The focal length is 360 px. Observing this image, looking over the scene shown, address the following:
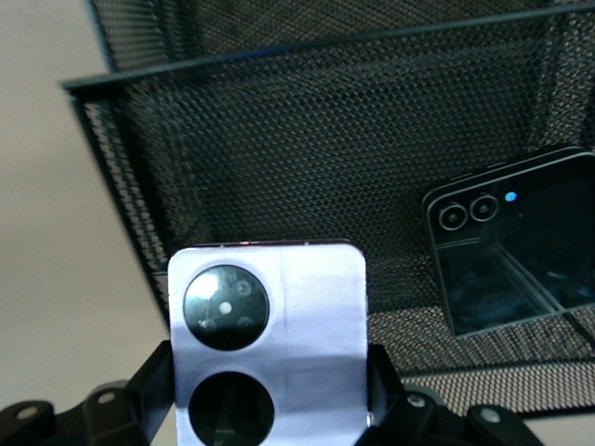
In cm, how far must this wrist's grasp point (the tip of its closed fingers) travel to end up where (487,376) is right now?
14.6

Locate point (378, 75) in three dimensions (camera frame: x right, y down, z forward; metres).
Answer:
(0.056, -0.106, 0.255)

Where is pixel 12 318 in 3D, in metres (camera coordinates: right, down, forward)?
(-0.289, 0.094, 0.358)

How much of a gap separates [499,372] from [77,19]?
0.359m

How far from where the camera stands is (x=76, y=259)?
328 millimetres

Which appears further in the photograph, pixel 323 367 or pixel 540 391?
pixel 540 391

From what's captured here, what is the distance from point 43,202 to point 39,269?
0.241 feet

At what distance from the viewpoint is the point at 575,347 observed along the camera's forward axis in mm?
223

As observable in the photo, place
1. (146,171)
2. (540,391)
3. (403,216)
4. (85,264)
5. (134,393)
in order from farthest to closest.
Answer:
(85,264) > (403,216) > (540,391) > (146,171) > (134,393)

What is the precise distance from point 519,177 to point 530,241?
0.106ft

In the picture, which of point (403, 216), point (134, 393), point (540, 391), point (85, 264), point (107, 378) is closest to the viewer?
point (134, 393)

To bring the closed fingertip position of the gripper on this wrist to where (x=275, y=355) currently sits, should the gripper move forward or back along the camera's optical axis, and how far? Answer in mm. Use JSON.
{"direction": "back", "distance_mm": 33}

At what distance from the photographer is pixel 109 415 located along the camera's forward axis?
0.101 meters

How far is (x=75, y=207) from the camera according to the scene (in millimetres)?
304

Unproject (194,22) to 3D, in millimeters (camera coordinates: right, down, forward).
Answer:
(-70, -135, 238)

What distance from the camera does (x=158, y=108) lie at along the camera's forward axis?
0.137 m

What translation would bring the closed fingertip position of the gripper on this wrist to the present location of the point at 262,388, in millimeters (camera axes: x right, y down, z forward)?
(-3, 0, -33)

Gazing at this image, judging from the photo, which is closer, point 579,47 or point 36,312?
point 579,47

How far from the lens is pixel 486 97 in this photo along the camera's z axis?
0.859ft

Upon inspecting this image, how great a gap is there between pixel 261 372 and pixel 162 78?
0.109 m

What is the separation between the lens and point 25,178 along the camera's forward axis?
0.957 ft

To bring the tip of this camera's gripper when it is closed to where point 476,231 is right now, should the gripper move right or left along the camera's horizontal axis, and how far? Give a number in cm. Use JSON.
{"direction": "right", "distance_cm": 8.9}

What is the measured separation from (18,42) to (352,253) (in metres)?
0.278

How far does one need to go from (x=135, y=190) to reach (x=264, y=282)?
7.1 cm

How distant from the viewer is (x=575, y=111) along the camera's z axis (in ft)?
0.769

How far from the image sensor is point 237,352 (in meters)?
0.130
